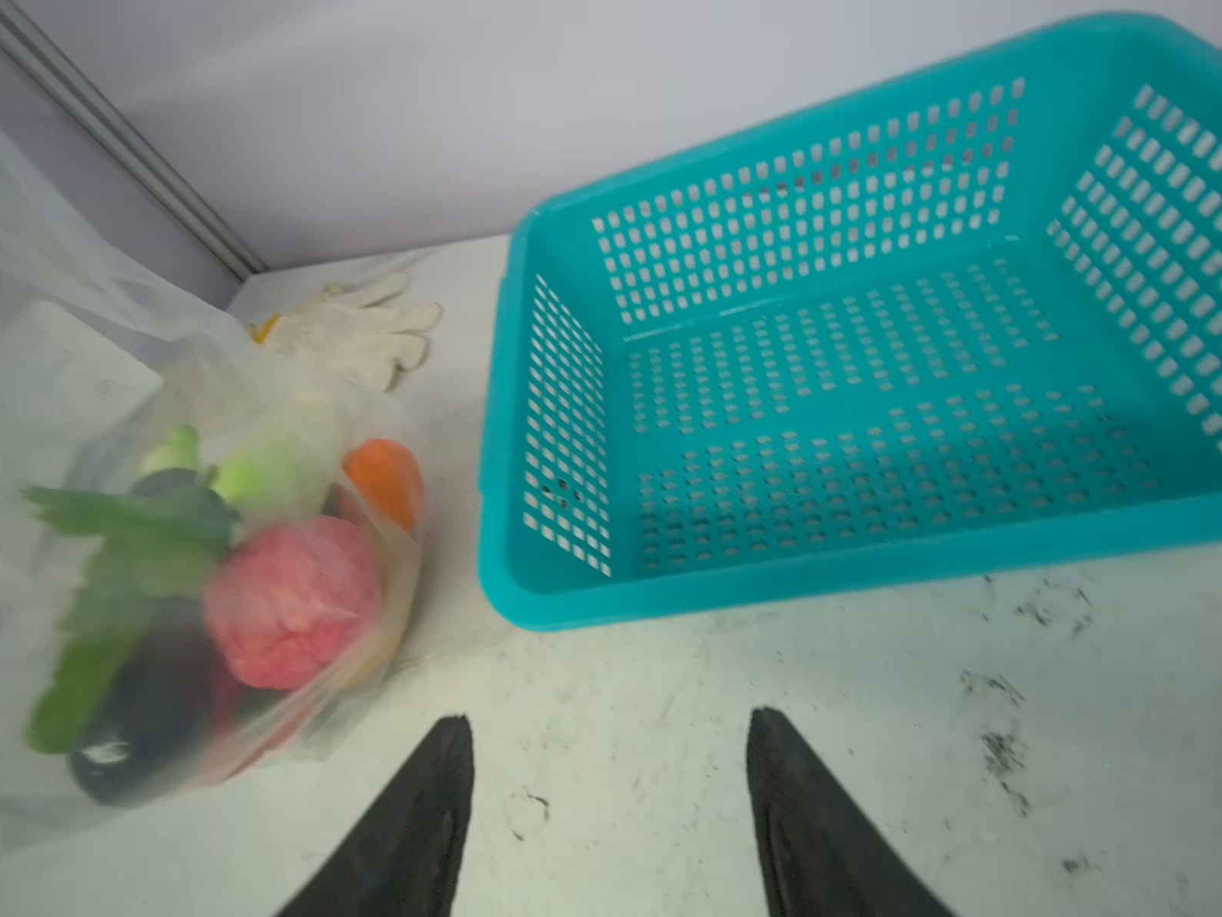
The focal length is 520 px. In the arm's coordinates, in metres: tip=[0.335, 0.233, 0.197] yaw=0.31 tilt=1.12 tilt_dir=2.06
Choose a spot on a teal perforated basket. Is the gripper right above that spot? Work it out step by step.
Teal perforated basket: at (912, 358)
Where the gripper would land: (734, 797)
Gap right in the image ≈ 0.140 m
Gap up in the image ≈ 0.210 m
Image right, in the arm's axes = (cos(yaw), sin(yaw)) = (cos(0.31), sin(0.31)) = (0.952, 0.305)
Image up, in the arm's axes = (-sin(yaw), cos(yaw)) = (-0.305, 0.952)
Move = gap right · image right + gap up · image up = 0.140 · (0.952, 0.305) + 0.210 · (-0.305, 0.952) = (0.069, 0.243) m
New position = tip + move = (0.335, 0.233) + (0.069, 0.243) = (0.404, 0.476) m
Distance to move = √(0.069² + 0.243²) = 0.253 m
Lined up (within 0.02 m)? 0.253 ≥ 0.02, so no
